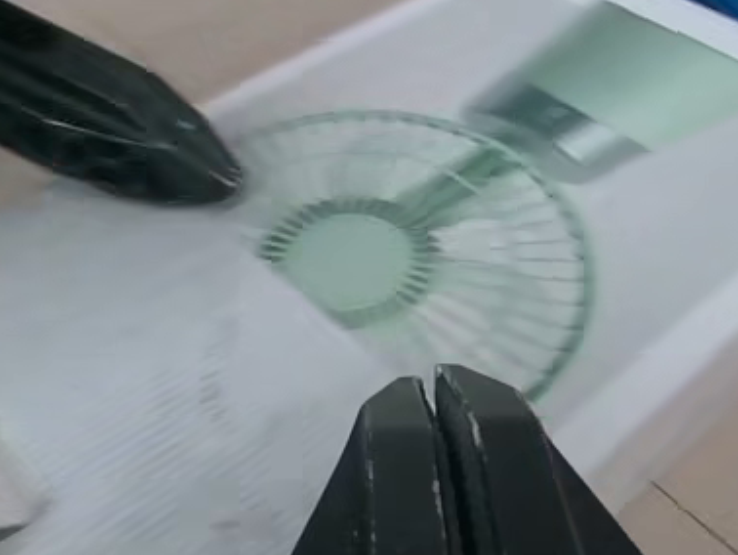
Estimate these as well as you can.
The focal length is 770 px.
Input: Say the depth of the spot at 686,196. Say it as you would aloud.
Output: seven inches
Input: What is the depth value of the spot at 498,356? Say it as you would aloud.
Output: six inches
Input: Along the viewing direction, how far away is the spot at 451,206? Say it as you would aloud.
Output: seven inches
